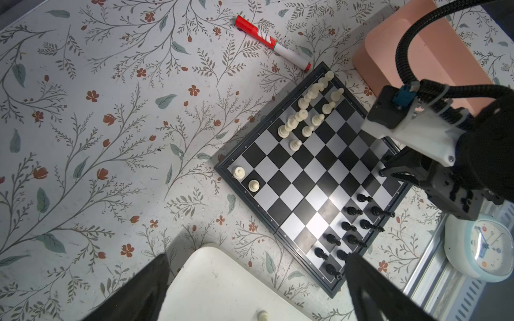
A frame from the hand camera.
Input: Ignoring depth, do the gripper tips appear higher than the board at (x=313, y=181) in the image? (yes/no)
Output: No.
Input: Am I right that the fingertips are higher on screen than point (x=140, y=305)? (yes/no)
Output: Yes.
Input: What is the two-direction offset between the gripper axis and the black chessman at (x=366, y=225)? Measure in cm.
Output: Right by 17.1 centimeters and down by 12.0 centimeters.
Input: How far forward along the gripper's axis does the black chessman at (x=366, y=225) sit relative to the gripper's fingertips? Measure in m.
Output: Approximately 0.143 meters.
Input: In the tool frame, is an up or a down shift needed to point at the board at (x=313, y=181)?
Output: Down.
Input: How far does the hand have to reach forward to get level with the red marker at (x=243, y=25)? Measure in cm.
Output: Approximately 30.3 centimeters.
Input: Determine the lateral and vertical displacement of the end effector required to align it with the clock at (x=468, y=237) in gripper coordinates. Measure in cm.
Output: Right by 35.0 centimeters and down by 15.1 centimeters.
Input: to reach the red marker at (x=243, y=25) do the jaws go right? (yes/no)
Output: No.
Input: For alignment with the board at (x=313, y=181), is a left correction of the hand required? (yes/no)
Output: No.
